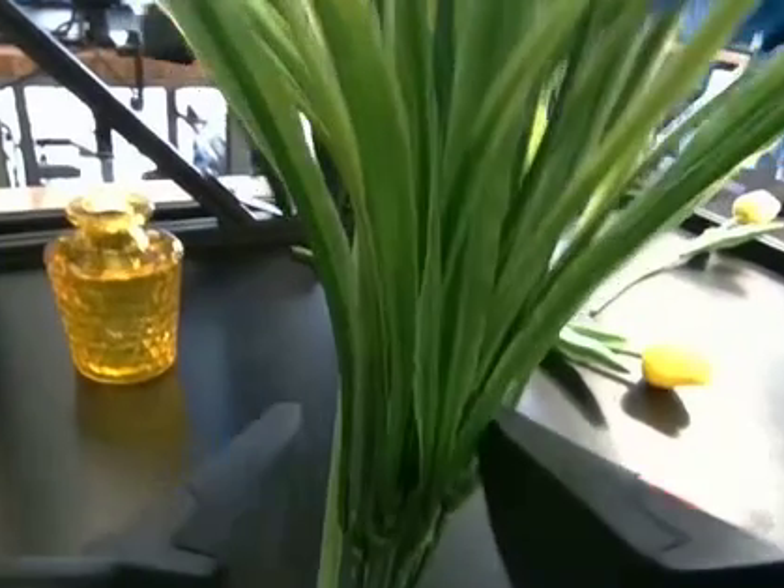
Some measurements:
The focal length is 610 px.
[request] In this wrist-cam shot, is the yellow tulip seen at column 676, row 367 right of the fingers? Answer yes or no.
[reply] yes
[request] Where along the depth axis is the yellow tulip seen at column 676, row 367, counting from the camera, in inches? Digits only.
[reply] 15.0
